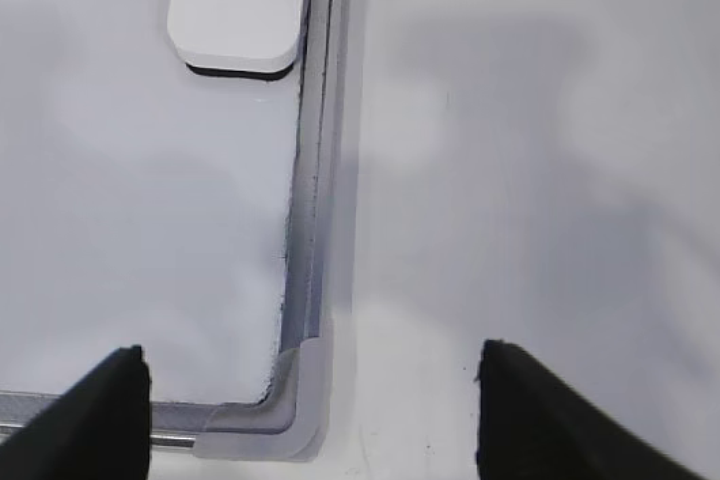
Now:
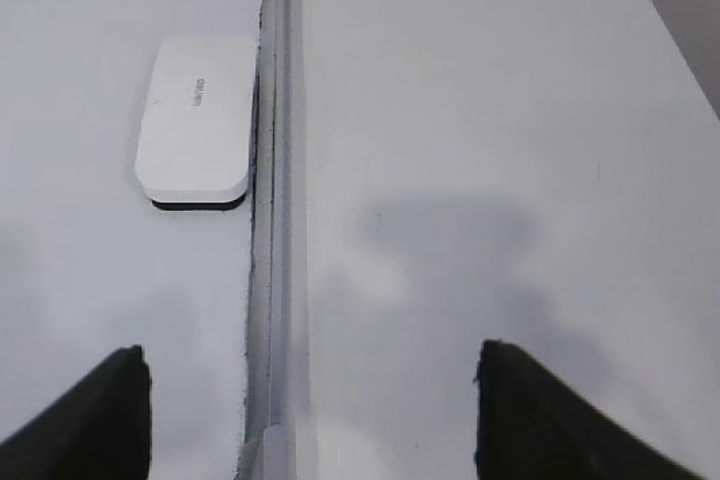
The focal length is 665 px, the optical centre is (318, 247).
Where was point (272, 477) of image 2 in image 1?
[306, 394]
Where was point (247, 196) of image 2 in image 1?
[296, 65]
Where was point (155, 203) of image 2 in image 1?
[189, 66]
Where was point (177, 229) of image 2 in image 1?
[214, 99]
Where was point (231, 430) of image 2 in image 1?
[265, 337]
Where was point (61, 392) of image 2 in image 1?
[87, 279]
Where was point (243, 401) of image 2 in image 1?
[280, 307]
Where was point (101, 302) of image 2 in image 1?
[129, 181]
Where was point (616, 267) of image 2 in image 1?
[719, 179]
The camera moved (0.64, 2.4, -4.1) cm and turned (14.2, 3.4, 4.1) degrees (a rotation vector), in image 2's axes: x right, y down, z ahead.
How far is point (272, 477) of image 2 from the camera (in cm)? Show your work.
Match in image 1: (306, 394)
Lens distortion: small
Corrected for the turn = (306, 394) rotated by (-14.2, -3.4, -4.1) degrees = (281, 584)
Disparity in y = 584 - 477 = 107 px
Pixels from centre = 584 - 247 = 337 px
Depth = (focal length * move down - pixels from centre * move ahead) / disparity = (665 * 2.4 - 337 * (-4.1)) / 107 = (1596 - (-1381.7)) / 107 = 2977.7 / 107 = 27.8 cm
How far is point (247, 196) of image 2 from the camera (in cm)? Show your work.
Match in image 1: (296, 65)
Lens distortion: small
Corrected for the turn = (296, 65) rotated by (-14.2, -3.4, -4.1) degrees = (251, 237)
Disparity in y = 237 - 196 = 41 px
Pixels from centre = 237 - 247 = -10 px
Depth = (focal length * move down - pixels from centre * move ahead) / disparity = (665 * 2.4 - (-10) * (-4.1)) / 41 = (1596 - 41) / 41 = 1555 / 41 = 37.9 cm
